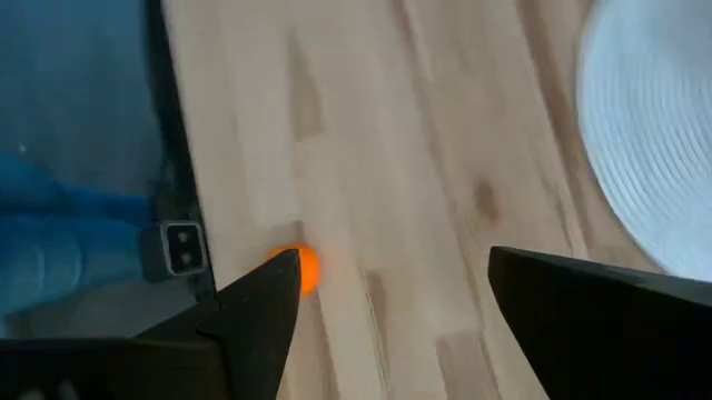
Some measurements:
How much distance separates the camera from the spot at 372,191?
Roughly 309 mm
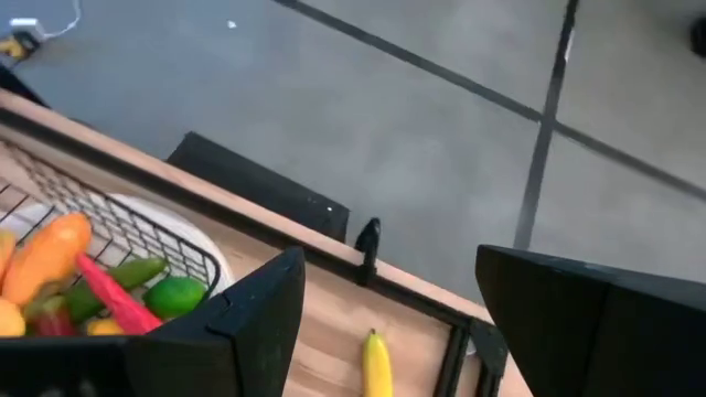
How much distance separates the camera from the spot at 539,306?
Roughly 76 mm
